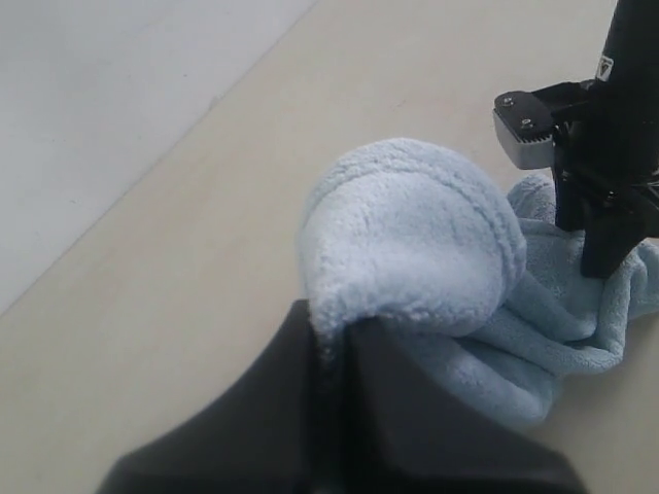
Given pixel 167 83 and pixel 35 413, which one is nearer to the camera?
pixel 35 413

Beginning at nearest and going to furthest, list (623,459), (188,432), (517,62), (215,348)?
(188,432) < (623,459) < (215,348) < (517,62)

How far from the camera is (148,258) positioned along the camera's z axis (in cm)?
60.1

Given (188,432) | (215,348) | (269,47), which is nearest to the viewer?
(188,432)

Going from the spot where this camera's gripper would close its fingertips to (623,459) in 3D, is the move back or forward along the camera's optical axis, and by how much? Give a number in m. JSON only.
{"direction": "forward", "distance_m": 0.255}

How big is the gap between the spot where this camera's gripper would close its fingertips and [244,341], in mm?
405

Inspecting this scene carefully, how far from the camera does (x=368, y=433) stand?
67mm

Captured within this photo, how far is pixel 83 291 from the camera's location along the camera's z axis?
60.0cm

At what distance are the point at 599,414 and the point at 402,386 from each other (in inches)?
15.41

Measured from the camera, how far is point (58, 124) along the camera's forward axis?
553 mm

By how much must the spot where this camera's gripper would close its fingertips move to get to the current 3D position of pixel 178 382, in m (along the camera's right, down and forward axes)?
(-0.149, 0.125, 0.384)

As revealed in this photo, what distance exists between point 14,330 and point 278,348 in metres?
0.63

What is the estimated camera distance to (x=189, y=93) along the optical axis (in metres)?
0.67

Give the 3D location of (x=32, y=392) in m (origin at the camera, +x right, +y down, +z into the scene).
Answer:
(-0.314, 0.179, 0.544)

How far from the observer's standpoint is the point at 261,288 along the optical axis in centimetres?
53.4

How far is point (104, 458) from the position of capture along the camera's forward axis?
1.583 feet

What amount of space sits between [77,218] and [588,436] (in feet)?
1.92

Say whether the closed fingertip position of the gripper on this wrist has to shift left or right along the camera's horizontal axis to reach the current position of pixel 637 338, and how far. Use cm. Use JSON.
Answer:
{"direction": "right", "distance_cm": 24.8}

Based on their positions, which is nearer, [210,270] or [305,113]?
[210,270]

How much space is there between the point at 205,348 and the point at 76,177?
0.26 meters

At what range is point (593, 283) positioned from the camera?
1.075 ft

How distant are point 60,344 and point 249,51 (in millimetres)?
446

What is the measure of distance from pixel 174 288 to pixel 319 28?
16.83 inches

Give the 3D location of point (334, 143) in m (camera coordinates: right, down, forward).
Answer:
(0.008, -0.098, 0.614)

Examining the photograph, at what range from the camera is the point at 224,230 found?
23.29 inches

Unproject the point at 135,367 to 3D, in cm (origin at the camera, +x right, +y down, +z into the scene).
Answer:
(-19.8, 14.8, 52.6)

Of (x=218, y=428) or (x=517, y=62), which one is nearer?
(x=218, y=428)
